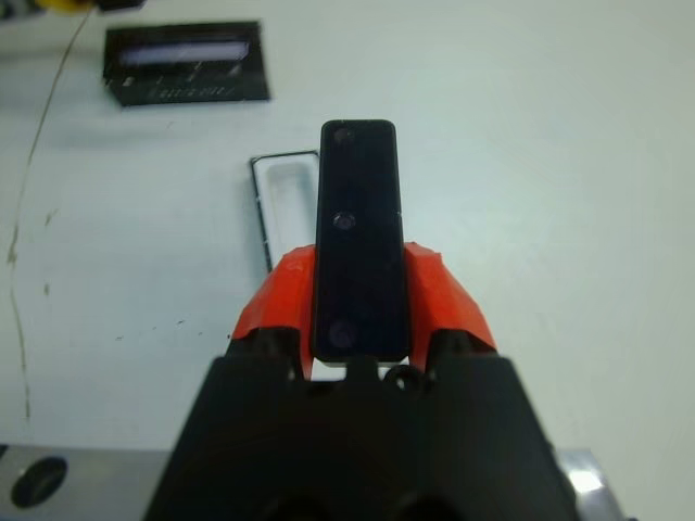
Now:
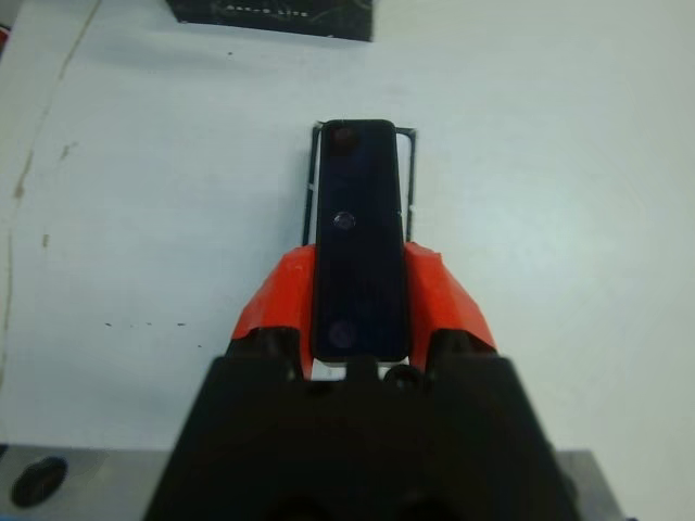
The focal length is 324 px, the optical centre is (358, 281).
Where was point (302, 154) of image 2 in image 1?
[241, 183]
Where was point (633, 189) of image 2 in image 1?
[463, 162]
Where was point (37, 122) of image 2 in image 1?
[16, 201]
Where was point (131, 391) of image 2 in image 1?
[149, 384]
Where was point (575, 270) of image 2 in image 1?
[442, 219]
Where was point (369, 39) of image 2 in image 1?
[270, 98]
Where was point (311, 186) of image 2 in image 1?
[253, 203]
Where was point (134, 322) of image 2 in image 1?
[138, 332]
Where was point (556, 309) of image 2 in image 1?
[438, 246]
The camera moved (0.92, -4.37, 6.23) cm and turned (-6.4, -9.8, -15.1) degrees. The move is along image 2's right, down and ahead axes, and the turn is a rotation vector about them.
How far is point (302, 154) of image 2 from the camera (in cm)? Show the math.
Same point in image 1: (241, 183)
Lens distortion: small
Without the rotation = (241, 183) rotated by (6.4, 9.8, 15.1) degrees = (330, 127)
Shift in x = 330 − 302 = 28 px
Pixels from centre = 330 − 358 = -28 px
Depth = (focal length × move right − pixels from centre × move ahead) / shift = (324 × 0.92 − (-28) × 6.23) / 28 = (298.08 − (-174.44)) / 28 = 472.52 / 28 = 16.9 cm
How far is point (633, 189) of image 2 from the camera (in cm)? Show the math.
Same point in image 1: (463, 162)
Lens distortion: small
Without the rotation = (463, 162) rotated by (6.4, 9.8, 15.1) degrees = (572, 151)
Shift in x = 572 − 633 = -61 px
Pixels from centre = 572 − 358 = 214 px
Depth = (focal length × move right − pixels from centre × move ahead) / shift = (324 × 0.92 − 214 × 6.23) / (-61) = (298.08 − 1333.22) / (-61) = -1035.14 / (-61) = 17.0 cm
